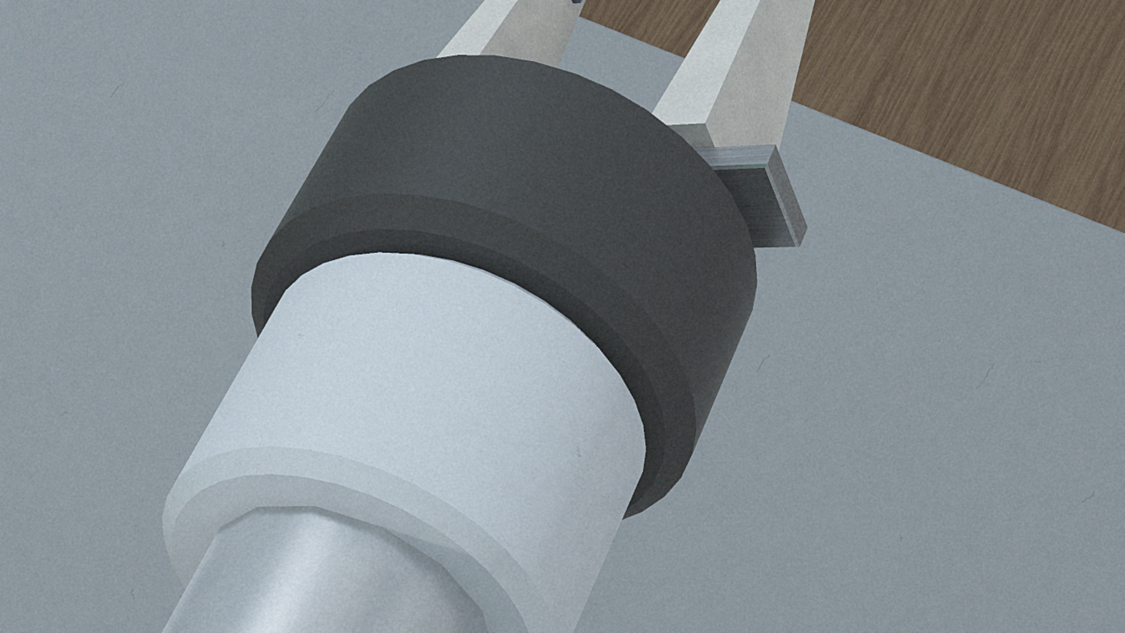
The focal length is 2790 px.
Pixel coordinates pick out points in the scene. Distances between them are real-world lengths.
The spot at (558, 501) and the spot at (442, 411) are 2.4 cm apart.
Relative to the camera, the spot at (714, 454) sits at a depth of 83.5 cm.
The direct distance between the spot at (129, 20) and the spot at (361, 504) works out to 52.4 cm.
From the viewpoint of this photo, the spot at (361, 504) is 42.4 cm away.
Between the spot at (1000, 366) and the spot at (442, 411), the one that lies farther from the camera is the spot at (1000, 366).
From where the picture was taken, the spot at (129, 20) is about 92.0 cm away.
